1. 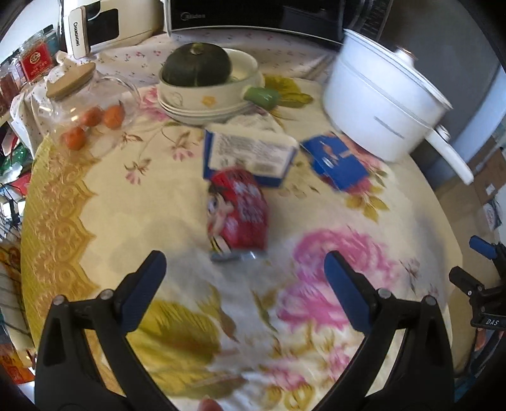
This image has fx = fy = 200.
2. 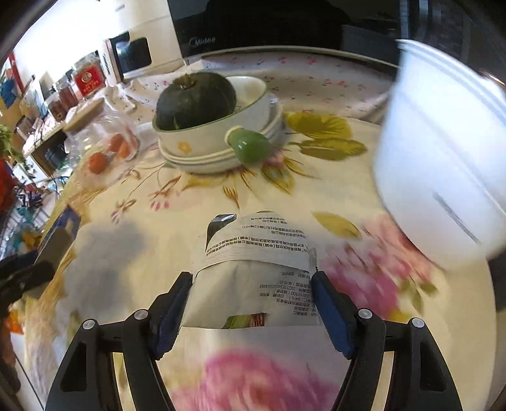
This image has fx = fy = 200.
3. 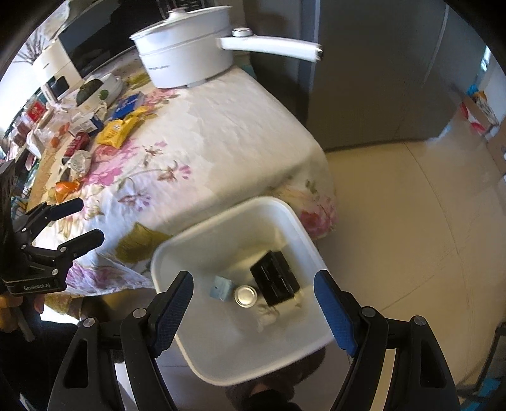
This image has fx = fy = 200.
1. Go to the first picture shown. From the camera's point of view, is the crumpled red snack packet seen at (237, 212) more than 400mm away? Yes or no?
No.
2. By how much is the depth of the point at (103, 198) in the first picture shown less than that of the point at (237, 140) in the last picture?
64mm.
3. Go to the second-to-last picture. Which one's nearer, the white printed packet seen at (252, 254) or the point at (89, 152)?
The white printed packet seen at (252, 254).
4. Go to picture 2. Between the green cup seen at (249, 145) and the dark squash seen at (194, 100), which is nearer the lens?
The green cup.
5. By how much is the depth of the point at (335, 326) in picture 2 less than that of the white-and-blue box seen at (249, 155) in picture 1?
115mm.
